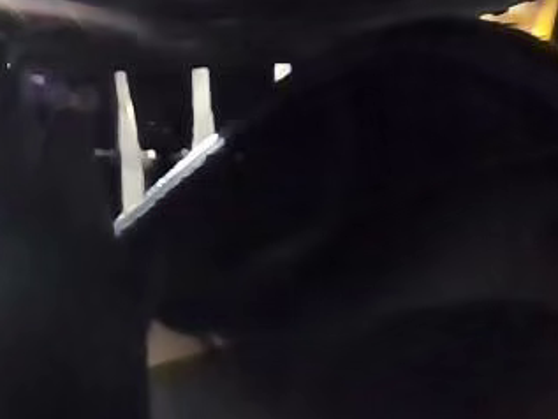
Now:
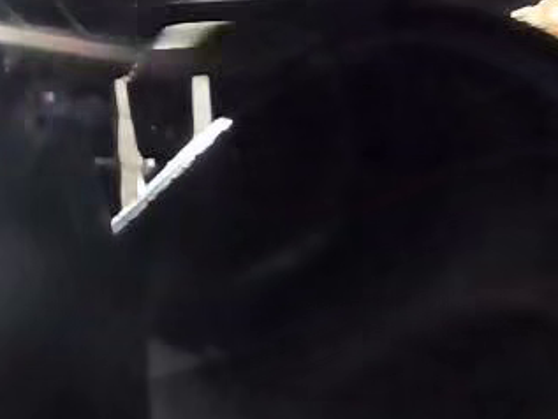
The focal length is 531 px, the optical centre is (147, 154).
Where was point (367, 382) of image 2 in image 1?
moved
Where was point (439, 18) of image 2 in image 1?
on the gripper
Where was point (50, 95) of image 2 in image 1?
moved
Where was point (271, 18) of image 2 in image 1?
on the gripper
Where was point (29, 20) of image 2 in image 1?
moved
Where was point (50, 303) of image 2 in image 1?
on the gripper
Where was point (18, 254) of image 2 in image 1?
on the gripper
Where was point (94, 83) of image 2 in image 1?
on the gripper
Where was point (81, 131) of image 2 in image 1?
on the gripper
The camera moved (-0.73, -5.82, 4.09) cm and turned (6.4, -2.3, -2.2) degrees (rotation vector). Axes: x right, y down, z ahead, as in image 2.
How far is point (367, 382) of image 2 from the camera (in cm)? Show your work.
In image 1: it moved, so can't triangulate
Depth by eye ≈ 6.5 cm
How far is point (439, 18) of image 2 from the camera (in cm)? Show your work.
In image 1: it moves with the camera, so can't triangulate
Depth by eye ≈ 6.7 cm
